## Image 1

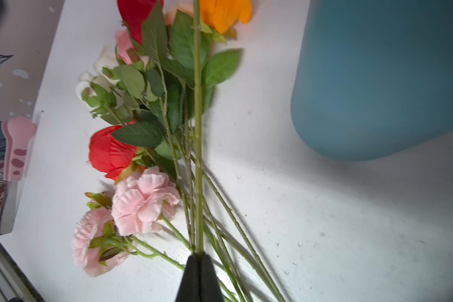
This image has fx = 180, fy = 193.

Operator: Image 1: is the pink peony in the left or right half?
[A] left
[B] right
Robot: [A] left
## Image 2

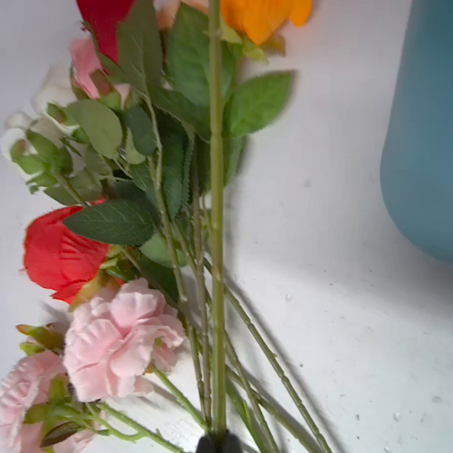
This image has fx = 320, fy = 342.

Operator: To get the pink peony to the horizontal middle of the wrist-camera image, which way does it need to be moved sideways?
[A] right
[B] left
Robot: [A] right
